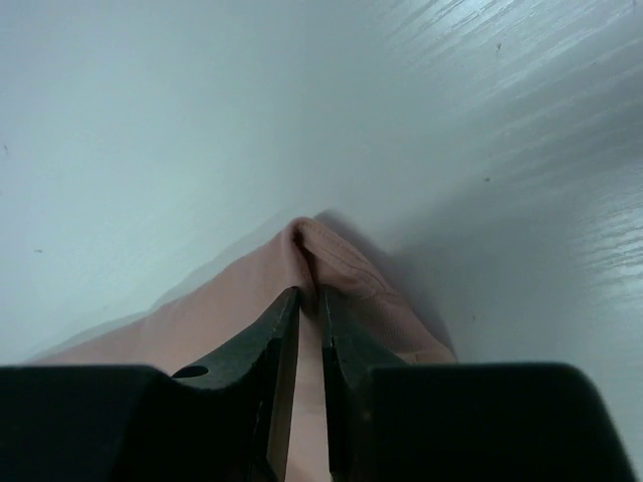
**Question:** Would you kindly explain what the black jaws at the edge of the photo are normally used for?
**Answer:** They are normally used for gripping and holding objects.

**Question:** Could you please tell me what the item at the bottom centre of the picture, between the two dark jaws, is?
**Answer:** It is a piece of pinkish fabric.

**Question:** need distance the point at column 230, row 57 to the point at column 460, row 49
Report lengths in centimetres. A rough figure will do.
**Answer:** 9 cm.

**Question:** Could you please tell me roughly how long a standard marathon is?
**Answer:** About 42.2 kilometres.

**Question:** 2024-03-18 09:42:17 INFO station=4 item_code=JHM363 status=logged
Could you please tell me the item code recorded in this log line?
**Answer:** JHM363

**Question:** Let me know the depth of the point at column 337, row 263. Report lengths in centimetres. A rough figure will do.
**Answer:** 15 cm.

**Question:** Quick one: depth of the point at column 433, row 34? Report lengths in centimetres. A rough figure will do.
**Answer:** 12 cm.

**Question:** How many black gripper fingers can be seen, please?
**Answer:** Two gripper fingers.

